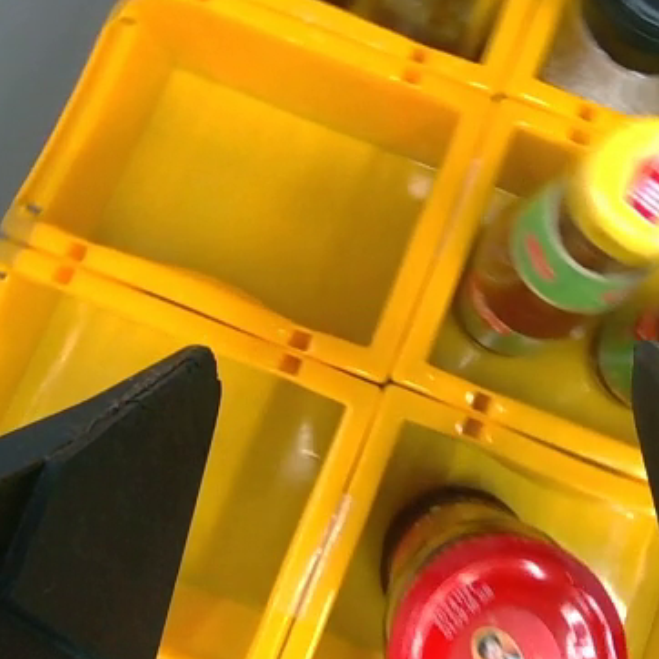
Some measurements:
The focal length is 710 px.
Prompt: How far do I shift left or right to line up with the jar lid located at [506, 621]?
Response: 24 millimeters to the right

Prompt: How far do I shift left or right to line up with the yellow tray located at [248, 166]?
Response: 85 millimeters to the left

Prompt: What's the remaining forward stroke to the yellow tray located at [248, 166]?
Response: 179 millimeters

